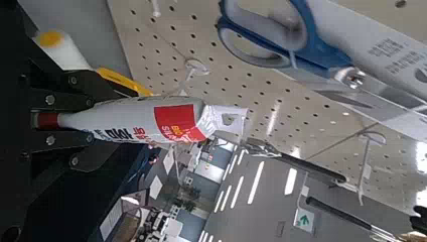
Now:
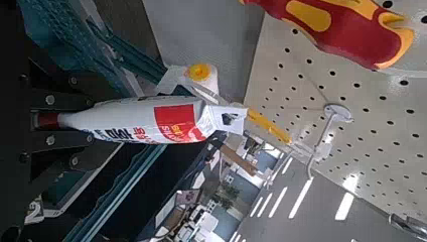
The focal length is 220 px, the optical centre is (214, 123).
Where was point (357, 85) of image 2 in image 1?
[193, 36]
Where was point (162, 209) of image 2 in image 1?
[107, 217]
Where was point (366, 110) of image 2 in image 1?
[211, 59]
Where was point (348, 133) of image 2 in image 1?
[214, 86]
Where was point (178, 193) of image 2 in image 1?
[124, 199]
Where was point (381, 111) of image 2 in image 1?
[219, 57]
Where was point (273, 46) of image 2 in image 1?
[121, 10]
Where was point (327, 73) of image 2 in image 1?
[169, 28]
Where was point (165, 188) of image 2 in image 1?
[108, 195]
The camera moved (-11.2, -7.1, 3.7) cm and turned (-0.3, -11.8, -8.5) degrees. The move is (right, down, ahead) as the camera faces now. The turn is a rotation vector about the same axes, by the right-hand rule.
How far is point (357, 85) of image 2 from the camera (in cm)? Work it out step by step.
In image 1: (193, 36)
Lens distortion: small
With the camera's turn undone = (193, 36) rotated by (0.3, 11.8, 8.5) degrees = (252, 35)
Shift in x = 252 - 357 = -105 px
Pixels from centre = 252 - 214 = 38 px
Depth = (focal length * move right - pixels from centre * move ahead) / shift = (220 * (-11.2) - 38 * 3.7) / (-105) = (-2464 - 140.6) / (-105) = -2604.6 / (-105) = 24.8 cm
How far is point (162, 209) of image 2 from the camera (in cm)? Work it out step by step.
In image 1: (107, 217)
Lens distortion: small
With the camera's turn undone = (107, 217) rotated by (0.3, 11.8, 8.5) degrees = (147, 196)
Shift in x = 147 - 162 = -15 px
Pixels from centre = 147 - 214 = -67 px
Depth = (focal length * move right - pixels from centre * move ahead) / shift = (220 * (-11.2) - (-67) * 3.7) / (-15) = (-2464 - (-247.9)) / (-15) = -2216.1 / (-15) = 147.7 cm
